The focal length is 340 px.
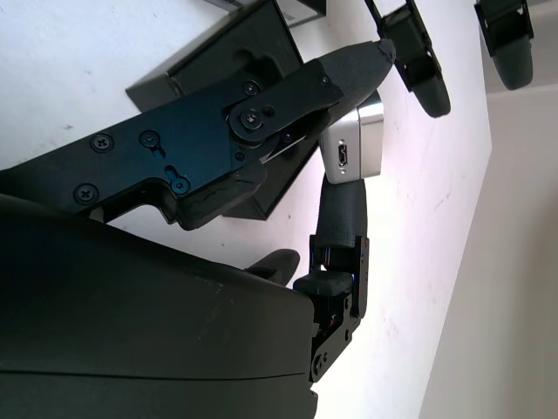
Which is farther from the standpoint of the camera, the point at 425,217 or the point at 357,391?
the point at 425,217

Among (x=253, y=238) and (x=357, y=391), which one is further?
(x=357, y=391)

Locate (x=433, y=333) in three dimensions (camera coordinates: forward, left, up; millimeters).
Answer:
(591, -255, -213)

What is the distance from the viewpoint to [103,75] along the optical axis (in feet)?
0.516

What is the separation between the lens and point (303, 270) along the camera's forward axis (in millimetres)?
279

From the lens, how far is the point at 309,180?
0.281 metres

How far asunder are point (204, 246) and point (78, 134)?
0.291 ft

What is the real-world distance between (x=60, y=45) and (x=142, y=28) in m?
0.041

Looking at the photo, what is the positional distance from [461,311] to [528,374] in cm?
17.7

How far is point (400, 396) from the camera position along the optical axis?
1.620ft

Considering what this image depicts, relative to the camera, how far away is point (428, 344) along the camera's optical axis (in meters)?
0.574

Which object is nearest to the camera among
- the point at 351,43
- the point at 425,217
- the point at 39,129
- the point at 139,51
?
the point at 39,129

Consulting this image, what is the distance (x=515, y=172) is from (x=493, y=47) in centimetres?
100.3

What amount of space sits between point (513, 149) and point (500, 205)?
0.748 feet

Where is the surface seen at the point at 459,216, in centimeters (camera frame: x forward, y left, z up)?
(66.3, -33.5, -1.1)

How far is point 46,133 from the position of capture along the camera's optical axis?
142 mm

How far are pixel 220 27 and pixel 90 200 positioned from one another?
132mm

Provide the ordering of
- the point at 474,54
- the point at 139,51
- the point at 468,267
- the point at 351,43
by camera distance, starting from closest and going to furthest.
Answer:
the point at 139,51 < the point at 351,43 < the point at 474,54 < the point at 468,267

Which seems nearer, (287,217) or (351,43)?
(287,217)

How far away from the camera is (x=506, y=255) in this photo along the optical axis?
0.921 m

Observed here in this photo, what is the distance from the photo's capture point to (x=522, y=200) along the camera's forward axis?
995mm

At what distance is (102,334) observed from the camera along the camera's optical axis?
53mm

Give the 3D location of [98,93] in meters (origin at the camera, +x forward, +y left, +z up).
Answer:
(0.156, 0.086, 0.054)
